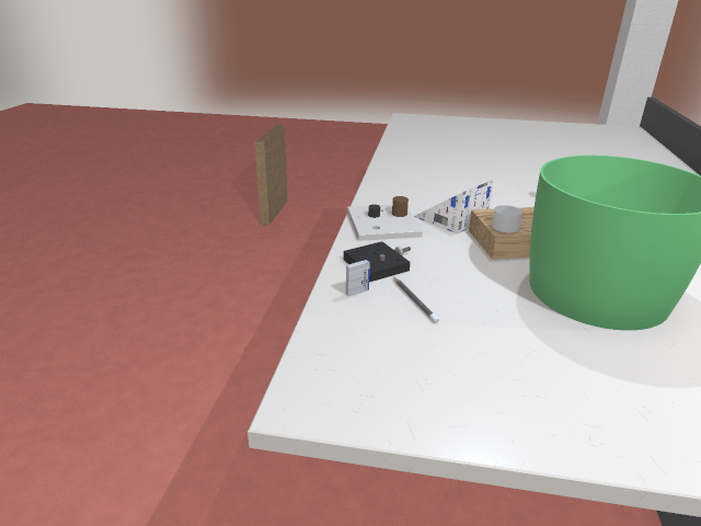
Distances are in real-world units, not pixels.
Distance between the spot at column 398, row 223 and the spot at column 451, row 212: 11 cm
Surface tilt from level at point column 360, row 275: 90°
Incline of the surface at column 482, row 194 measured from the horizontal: 90°
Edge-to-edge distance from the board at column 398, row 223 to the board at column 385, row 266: 4 cm
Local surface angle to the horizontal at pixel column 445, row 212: 90°
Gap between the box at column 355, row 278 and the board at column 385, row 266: 2 cm
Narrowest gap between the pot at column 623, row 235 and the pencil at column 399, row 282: 18 cm
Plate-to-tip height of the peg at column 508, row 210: 3 cm
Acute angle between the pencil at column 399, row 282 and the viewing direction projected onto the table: 24°
